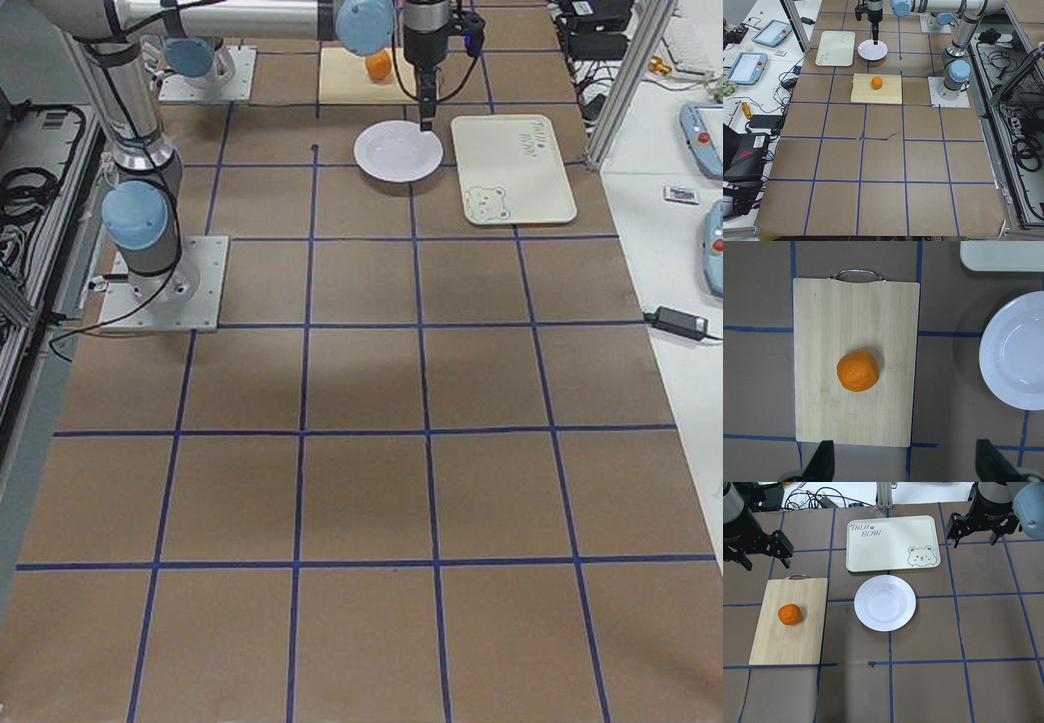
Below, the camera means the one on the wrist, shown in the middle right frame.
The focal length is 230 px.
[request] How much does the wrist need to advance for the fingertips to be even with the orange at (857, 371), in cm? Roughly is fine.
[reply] 24
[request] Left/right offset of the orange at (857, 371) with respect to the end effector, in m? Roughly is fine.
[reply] 0.06 left
